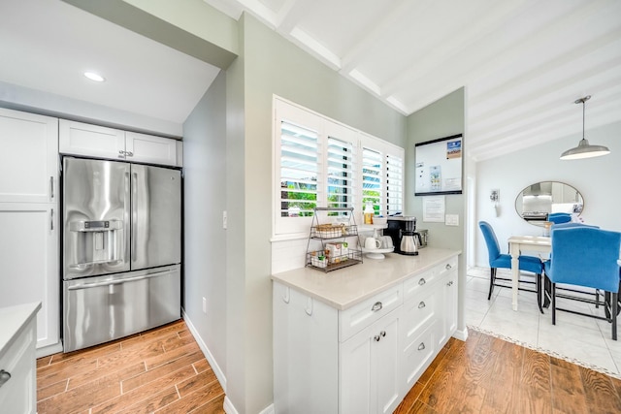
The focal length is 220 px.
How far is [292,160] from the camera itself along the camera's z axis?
4.92 ft

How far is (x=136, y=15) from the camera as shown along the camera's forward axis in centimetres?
101

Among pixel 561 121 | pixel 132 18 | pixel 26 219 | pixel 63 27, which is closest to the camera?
pixel 132 18

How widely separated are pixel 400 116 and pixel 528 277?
4.23 meters

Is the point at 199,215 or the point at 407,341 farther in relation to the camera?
the point at 199,215

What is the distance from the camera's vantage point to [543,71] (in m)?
2.21

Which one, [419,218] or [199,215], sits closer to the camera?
[199,215]

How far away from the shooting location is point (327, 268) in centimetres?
149

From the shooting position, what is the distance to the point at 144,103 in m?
2.12

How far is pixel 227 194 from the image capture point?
4.84 ft

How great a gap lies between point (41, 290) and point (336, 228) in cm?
265

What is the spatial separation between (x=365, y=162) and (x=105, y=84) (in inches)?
91.1

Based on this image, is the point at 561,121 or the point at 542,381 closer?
the point at 542,381

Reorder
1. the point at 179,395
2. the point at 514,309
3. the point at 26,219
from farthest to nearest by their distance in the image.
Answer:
the point at 514,309
the point at 26,219
the point at 179,395

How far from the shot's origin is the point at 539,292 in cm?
276

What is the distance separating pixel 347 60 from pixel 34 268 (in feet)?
10.4

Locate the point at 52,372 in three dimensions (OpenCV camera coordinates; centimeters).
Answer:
(-210, 135, 178)

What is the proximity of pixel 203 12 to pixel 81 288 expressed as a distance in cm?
253

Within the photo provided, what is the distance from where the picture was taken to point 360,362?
1099mm

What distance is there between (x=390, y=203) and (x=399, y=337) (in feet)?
4.66

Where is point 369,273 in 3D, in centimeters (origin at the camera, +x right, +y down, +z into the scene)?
(38, 44, 143)

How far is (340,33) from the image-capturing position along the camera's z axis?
5.09 feet

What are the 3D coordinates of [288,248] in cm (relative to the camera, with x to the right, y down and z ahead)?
(-15, 28, 149)
